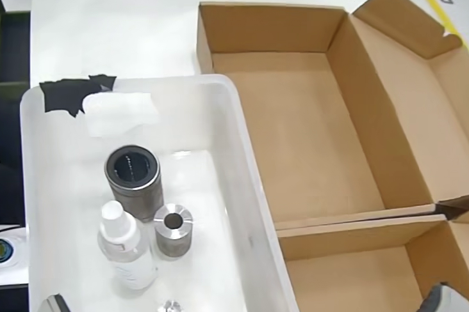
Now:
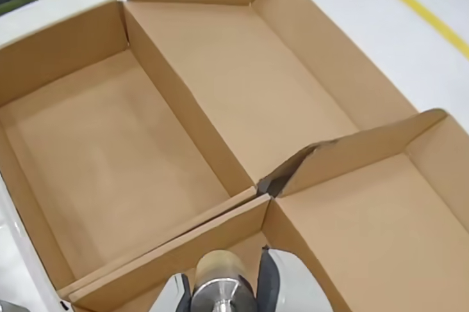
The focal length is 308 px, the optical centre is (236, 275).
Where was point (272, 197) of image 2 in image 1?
[446, 219]
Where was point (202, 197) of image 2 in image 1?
[360, 196]
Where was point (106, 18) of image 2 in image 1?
[327, 20]
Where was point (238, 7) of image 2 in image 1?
[420, 58]
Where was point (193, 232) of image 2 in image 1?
[379, 221]
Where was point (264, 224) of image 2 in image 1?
[415, 240]
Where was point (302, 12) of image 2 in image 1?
out of view
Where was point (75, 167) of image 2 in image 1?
[261, 130]
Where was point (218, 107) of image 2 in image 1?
[412, 130]
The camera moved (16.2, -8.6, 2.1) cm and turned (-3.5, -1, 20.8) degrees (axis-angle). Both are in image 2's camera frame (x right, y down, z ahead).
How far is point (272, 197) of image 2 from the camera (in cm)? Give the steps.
Match in image 1: (446, 219)
Lens distortion: too large to triangulate
Estimated depth ~ 29.8 cm
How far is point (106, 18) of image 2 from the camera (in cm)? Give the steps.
Match in image 1: (327, 20)
Lens distortion: too large to triangulate
Estimated depth ~ 37.4 cm
